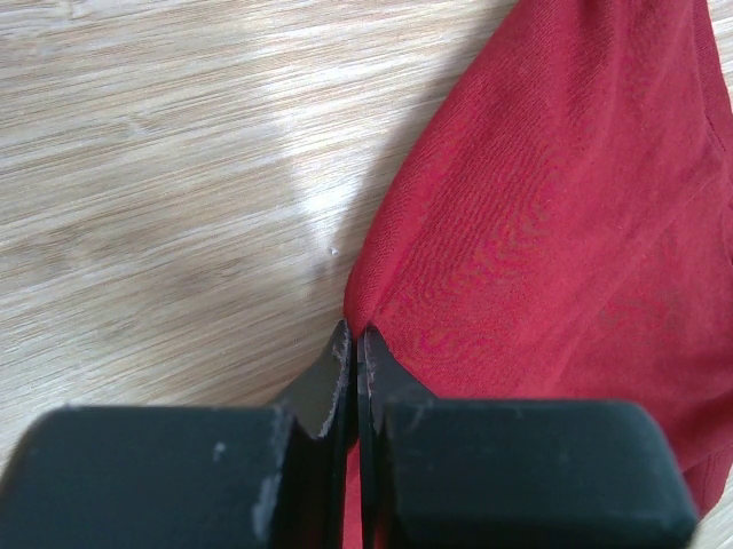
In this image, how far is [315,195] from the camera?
0.14 metres

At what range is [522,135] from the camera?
0.15 metres

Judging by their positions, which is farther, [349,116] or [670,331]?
[670,331]

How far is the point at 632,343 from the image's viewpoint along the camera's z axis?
197mm

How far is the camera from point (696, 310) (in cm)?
20.7

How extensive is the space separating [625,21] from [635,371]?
0.469 feet

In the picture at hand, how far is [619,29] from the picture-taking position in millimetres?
151

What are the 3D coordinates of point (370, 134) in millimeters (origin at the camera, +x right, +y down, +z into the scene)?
(1, -45, 140)

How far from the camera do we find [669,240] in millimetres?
193

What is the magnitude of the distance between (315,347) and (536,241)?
8.6 cm

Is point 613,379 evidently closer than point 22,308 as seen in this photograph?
No

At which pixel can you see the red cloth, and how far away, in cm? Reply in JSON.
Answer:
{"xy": [551, 207], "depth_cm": 15.9}

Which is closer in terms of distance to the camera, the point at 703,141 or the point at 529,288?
the point at 529,288

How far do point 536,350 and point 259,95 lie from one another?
0.439 ft

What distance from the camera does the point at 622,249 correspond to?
18.1 cm

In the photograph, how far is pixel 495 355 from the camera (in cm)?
16.6

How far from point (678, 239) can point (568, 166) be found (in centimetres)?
7.9

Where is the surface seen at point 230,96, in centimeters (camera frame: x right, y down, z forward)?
(-3.8, -5.0, 12.4)
